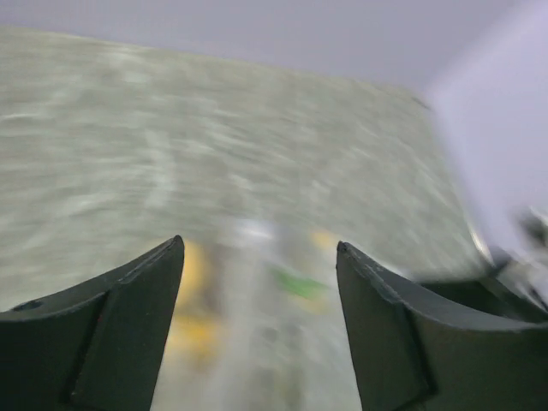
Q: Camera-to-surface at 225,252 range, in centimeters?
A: Roughly 47.9 centimeters.
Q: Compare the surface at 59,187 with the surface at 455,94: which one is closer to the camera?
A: The surface at 59,187, by the look of it.
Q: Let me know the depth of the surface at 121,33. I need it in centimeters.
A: Estimated at 53.7 centimeters.
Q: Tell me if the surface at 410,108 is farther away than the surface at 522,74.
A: yes
